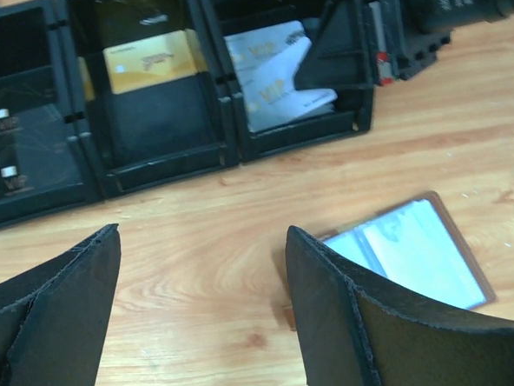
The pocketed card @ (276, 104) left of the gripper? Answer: No.
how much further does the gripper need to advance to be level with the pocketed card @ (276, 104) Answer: It's 212 millimeters.
